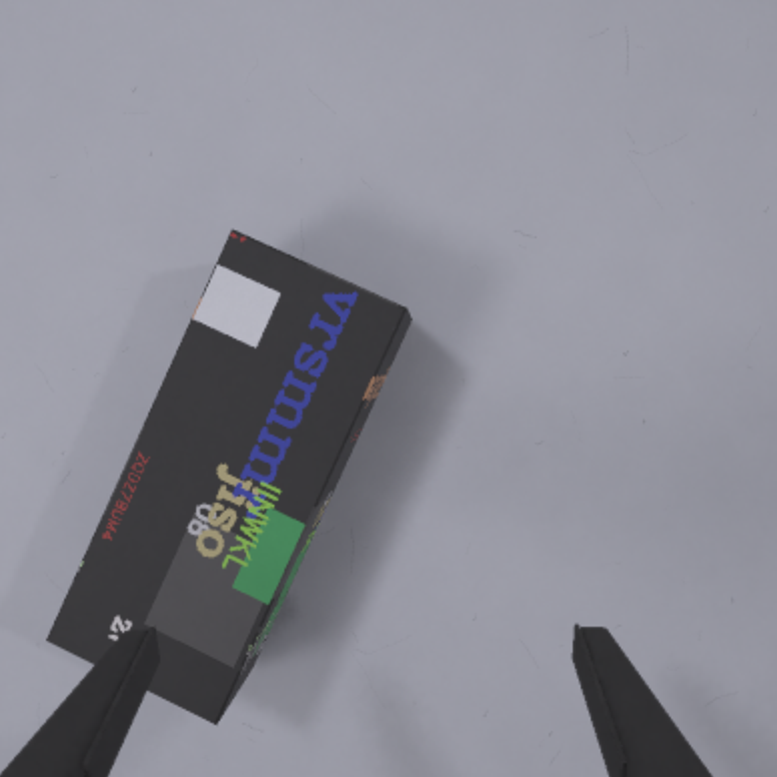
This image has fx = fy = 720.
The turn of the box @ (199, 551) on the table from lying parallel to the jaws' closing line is 65°.
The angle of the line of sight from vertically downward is 4°.
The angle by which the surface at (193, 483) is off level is 0°.
